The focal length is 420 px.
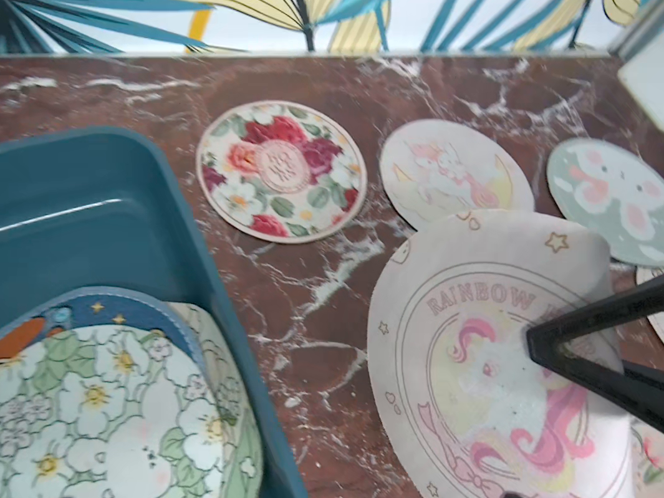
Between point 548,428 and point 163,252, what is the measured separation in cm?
30.3

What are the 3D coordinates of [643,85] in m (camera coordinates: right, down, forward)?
(0.101, -0.050, 0.154)

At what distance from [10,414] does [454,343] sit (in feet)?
0.93

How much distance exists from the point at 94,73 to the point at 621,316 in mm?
507

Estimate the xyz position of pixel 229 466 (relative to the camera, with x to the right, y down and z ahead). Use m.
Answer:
(-0.070, 0.138, 0.271)

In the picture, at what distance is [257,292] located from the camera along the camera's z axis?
370mm

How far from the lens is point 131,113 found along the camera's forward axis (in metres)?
0.43

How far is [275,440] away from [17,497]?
16.4 cm

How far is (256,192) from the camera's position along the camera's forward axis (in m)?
0.42

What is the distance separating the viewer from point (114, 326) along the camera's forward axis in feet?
0.97

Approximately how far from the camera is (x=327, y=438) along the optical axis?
324 mm

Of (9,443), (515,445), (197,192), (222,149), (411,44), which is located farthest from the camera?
(411,44)

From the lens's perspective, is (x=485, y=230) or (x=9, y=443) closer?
(x=485, y=230)

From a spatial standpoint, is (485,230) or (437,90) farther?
(437,90)

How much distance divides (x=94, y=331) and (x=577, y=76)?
0.71 metres

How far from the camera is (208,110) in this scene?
1.517 feet

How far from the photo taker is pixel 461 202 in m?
0.48

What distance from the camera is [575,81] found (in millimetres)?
660

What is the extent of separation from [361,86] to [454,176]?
15.8 cm

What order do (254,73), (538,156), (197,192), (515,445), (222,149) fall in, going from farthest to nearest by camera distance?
(538,156) → (254,73) → (222,149) → (197,192) → (515,445)

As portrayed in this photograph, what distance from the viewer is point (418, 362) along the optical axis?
0.25 m

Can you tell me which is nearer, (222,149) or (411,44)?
(222,149)

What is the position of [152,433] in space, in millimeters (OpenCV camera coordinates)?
(-122, 117, 266)
